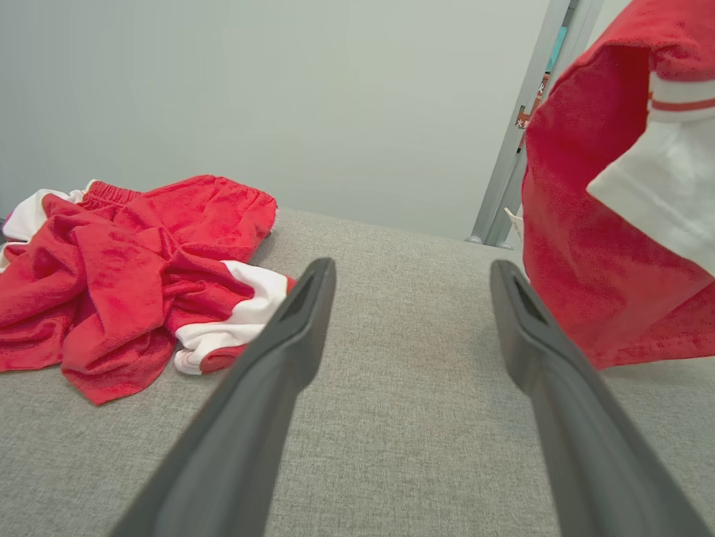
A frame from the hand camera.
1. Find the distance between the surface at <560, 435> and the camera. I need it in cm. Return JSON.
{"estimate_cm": 6.2}
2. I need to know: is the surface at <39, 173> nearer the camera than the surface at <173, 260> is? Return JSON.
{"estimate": false}
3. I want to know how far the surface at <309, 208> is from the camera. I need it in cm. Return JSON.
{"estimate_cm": 76.6}
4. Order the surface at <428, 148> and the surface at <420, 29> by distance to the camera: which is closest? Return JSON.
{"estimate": "surface at <420, 29>"}
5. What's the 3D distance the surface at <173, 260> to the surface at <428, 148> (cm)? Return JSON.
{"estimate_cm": 53.3}
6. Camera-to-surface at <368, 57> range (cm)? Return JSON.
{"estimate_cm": 61.7}
